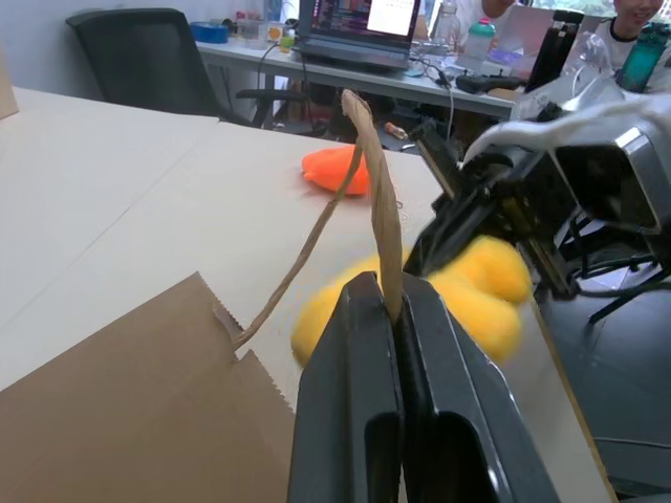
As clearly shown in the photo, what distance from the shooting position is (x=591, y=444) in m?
0.278

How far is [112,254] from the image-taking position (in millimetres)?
389

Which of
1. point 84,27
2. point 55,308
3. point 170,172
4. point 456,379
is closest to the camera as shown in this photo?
point 456,379

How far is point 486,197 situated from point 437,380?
0.473 ft

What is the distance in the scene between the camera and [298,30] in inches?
43.64

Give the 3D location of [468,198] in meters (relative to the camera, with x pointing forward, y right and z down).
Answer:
(0.190, 0.062, -0.026)

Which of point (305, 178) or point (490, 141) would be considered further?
point (305, 178)

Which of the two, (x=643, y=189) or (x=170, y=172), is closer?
(x=643, y=189)

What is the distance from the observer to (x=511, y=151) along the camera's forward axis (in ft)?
0.629

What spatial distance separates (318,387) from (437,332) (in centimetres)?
2.2

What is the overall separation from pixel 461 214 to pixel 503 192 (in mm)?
21

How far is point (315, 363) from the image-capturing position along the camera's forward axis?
6.7 cm

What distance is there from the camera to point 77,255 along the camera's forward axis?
1.257 feet

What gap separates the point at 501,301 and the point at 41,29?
113.1cm

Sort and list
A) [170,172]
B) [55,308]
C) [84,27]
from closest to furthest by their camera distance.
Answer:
[55,308] → [170,172] → [84,27]

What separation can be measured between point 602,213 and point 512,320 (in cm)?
7.4

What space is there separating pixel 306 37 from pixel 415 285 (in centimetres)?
119.4

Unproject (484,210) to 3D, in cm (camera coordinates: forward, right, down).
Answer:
(18.4, 6.7, -2.0)

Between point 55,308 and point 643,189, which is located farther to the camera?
point 55,308

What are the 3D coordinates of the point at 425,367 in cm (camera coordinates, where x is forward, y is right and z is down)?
(6.3, 1.4, 1.7)

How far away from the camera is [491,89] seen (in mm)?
1039

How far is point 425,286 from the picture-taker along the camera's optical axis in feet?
0.258

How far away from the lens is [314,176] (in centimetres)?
53.0
